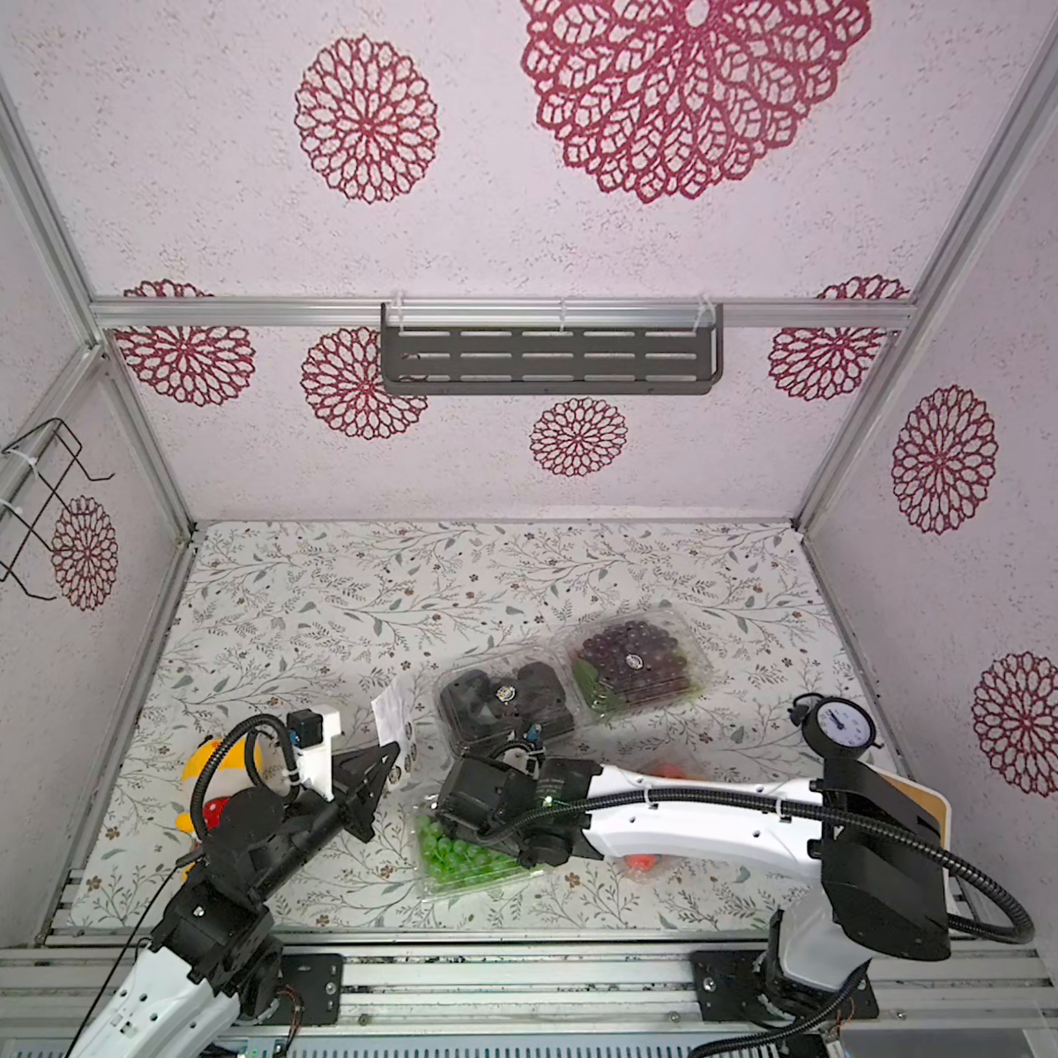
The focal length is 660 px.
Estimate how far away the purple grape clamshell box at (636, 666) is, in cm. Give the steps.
Edge pixels: (636, 614), (636, 719)
Physical size ≈ 16.1 cm
Size in the image = 719 - 614 = 105 px
Depth = focal length × physical size / size in the image = 660 × 16.1 / 105 = 101.2 cm
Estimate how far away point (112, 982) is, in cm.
55.7
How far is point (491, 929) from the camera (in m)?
0.802
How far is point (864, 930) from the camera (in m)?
0.471
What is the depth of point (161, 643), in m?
1.091
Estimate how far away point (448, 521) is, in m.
1.241
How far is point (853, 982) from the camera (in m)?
0.604
